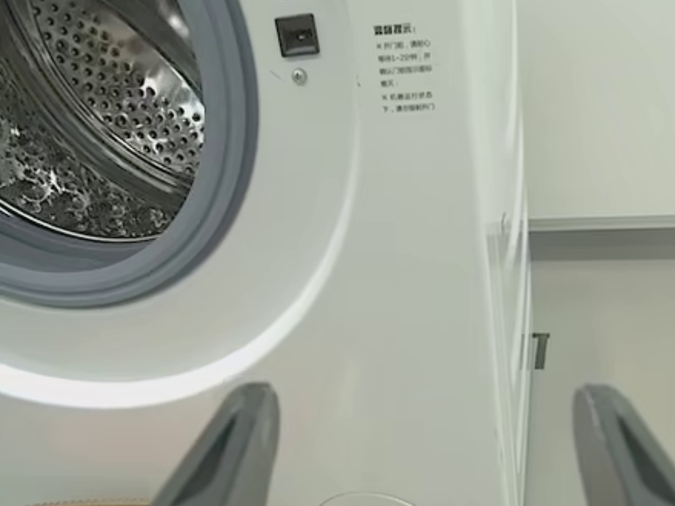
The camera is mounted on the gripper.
Prompt: Need depth of point [551, 392] from the camera.
Response: about 0.795 m

Prompt: Determine whether point [31, 59] is positioned farther from the camera than point [431, 322].
Response: yes

Prompt: What's the camera's distance to point [34, 26]?
Response: about 0.808 m

Prompt: Point [635, 36] is less than 0.5 m from camera, true?
Response: no

